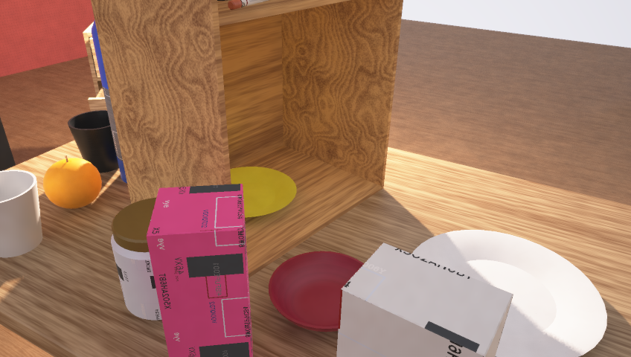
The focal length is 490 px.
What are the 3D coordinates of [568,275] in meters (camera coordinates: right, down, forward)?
(0.301, 0.115, 0.577)

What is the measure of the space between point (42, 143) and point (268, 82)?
6.262ft

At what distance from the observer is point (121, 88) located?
57.2 centimetres

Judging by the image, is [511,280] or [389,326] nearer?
[389,326]

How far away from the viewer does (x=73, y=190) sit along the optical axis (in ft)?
2.184

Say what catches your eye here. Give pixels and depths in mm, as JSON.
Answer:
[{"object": "box", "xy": [202, 270], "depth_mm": 362}, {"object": "cup", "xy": [94, 140], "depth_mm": 757}]

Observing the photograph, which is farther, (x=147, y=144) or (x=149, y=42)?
(x=147, y=144)

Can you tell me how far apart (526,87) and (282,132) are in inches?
106.75

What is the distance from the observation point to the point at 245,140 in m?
0.805

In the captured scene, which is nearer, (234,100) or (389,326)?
(389,326)

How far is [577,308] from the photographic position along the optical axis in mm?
535

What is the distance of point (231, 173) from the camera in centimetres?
76.3

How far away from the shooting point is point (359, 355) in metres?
0.346

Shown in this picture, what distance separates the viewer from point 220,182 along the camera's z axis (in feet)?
1.652

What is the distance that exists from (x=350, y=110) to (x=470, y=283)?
1.490 ft

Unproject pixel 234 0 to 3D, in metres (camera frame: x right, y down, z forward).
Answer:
(-0.076, -0.166, 0.453)

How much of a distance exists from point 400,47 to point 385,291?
3809mm

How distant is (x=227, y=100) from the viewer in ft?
2.449
